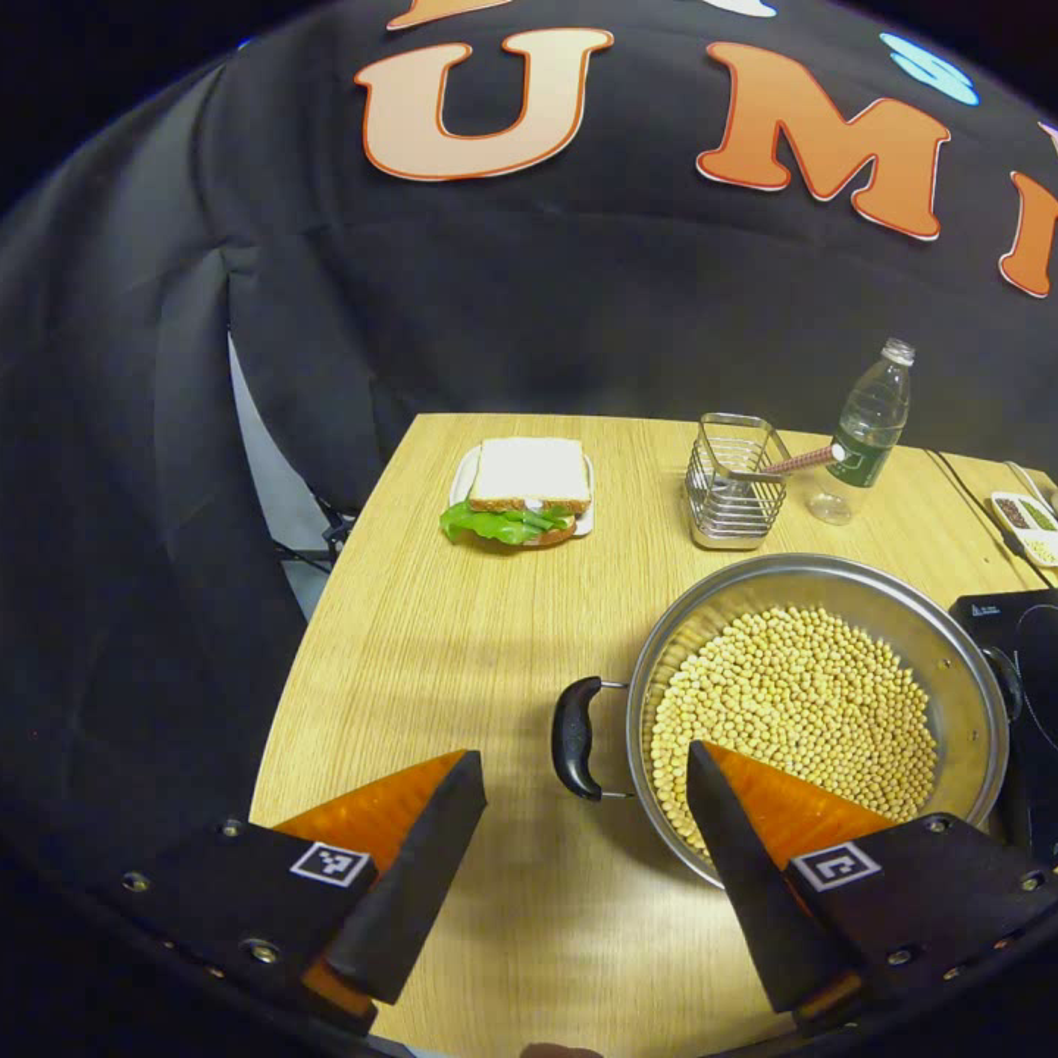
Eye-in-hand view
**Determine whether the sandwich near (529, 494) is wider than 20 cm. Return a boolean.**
False

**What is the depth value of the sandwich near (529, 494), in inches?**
Approximately 15.9 in.

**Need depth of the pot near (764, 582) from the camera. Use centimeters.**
Approximately 32.0 cm.

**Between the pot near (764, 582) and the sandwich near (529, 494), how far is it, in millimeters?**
Approximately 212 mm.

